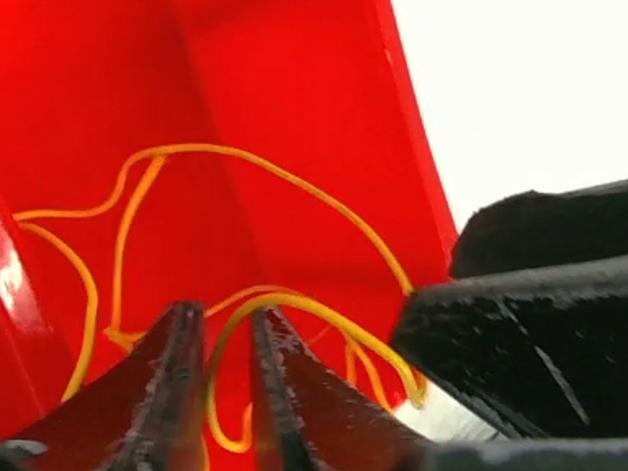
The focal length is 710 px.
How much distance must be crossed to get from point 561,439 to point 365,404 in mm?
40

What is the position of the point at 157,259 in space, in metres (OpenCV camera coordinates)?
(-0.052, 0.008, 0.223)

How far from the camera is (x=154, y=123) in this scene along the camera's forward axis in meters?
0.224

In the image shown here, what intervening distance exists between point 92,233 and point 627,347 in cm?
15.4

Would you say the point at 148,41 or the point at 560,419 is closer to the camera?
the point at 560,419

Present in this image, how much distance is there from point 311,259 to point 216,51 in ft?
0.246

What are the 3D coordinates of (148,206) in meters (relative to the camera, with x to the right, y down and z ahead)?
(-0.055, -0.009, 0.221)

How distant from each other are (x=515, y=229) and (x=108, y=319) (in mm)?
123

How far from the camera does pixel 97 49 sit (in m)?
0.211

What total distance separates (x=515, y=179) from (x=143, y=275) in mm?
206

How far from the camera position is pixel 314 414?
84mm

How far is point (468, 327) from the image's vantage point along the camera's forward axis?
114 mm

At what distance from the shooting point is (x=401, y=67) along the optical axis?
0.622 feet

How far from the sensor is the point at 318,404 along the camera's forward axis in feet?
0.286

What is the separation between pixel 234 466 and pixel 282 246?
7.5 centimetres

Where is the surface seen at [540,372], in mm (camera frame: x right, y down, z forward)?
(34, 21, 111)

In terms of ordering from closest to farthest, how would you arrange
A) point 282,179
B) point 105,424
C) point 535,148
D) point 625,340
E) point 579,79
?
point 105,424 < point 625,340 < point 282,179 < point 535,148 < point 579,79

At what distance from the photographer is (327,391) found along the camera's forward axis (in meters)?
0.093

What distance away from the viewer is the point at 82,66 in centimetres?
20.8

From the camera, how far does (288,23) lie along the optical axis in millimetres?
203

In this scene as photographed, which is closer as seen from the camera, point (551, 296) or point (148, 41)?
point (551, 296)

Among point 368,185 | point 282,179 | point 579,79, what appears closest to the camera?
point 368,185

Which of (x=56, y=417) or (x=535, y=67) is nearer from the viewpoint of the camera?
(x=56, y=417)
